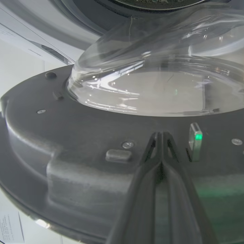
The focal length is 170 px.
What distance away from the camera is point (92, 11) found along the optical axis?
1.037ft

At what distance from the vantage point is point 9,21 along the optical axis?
319 millimetres

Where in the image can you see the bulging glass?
(169, 68)

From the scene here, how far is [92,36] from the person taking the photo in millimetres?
362

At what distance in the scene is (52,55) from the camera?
47.6cm

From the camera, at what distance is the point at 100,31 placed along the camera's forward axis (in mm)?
345

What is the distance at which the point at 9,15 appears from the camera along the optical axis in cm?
29.7

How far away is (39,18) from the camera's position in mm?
315

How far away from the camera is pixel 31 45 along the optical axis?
16.40 inches
